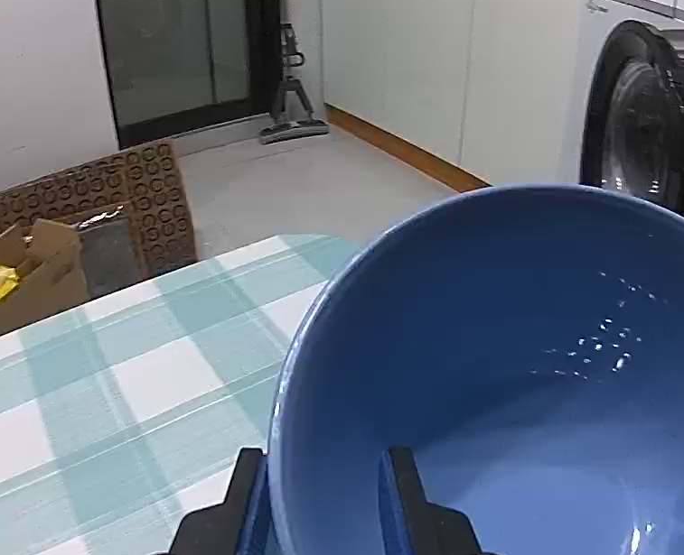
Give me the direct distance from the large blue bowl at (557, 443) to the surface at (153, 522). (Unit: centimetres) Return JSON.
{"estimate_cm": 26.9}
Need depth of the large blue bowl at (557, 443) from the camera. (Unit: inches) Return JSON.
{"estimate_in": 7.1}
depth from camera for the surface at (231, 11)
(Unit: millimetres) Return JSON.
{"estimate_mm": 1818}
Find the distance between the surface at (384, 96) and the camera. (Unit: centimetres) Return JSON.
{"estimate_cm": 183.3}
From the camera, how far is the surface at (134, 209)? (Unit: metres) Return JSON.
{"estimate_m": 1.204}
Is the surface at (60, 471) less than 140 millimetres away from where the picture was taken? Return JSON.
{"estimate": false}
